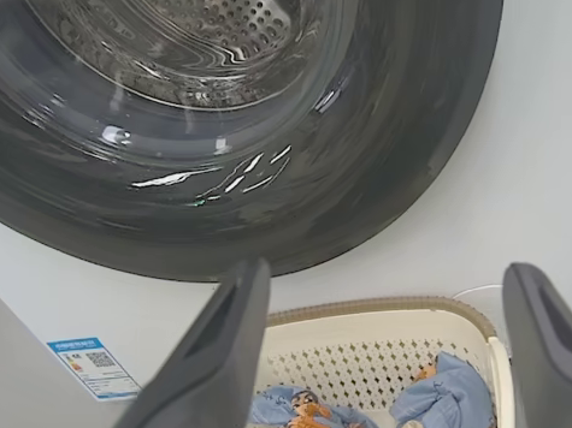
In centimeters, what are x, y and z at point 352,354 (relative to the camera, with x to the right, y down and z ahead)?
(6.5, 13.9, 58.0)

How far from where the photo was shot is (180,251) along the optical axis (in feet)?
1.650

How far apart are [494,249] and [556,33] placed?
19.1cm

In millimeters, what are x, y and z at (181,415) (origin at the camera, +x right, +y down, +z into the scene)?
(-14, 26, 79)

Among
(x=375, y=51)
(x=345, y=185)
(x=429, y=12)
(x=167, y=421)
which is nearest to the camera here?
(x=167, y=421)

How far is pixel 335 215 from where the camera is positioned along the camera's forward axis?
44.2cm

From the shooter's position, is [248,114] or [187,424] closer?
[187,424]

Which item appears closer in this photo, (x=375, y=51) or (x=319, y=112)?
(x=375, y=51)

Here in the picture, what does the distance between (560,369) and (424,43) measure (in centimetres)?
30.6

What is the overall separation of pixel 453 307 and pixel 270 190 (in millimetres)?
195

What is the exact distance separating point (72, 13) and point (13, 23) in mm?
43

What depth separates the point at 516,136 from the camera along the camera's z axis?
16.60 inches

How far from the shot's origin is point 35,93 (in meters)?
0.496

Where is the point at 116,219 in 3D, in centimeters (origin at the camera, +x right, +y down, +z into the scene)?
(-13.7, 0.5, 50.4)

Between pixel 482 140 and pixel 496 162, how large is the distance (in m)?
0.024

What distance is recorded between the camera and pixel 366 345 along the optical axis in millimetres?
570

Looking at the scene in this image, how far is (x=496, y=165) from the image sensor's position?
17.26 inches

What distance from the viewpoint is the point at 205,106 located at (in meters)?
0.501

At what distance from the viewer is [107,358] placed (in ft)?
2.234

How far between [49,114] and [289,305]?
0.866 ft

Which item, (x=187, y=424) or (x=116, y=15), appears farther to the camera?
(x=116, y=15)

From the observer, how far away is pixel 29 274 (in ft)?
2.006

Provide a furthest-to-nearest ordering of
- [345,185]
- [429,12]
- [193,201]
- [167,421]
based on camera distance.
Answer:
[193,201], [345,185], [429,12], [167,421]
